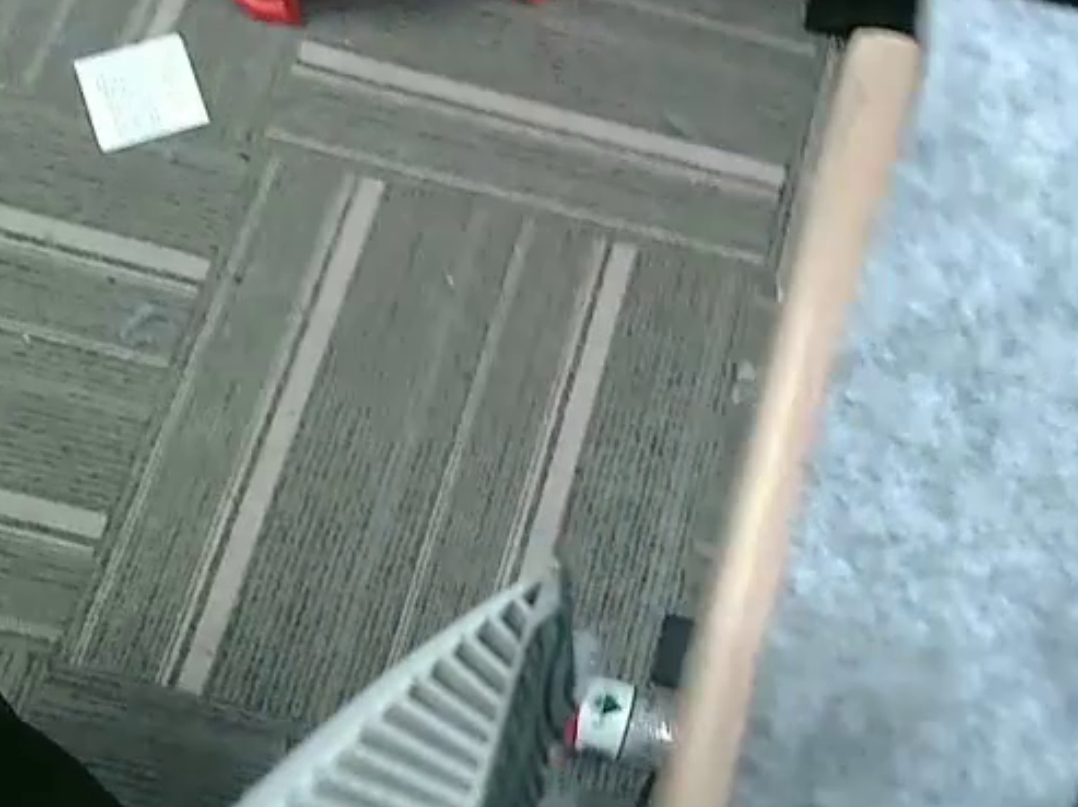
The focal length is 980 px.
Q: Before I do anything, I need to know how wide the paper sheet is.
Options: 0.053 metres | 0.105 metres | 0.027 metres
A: 0.105 metres
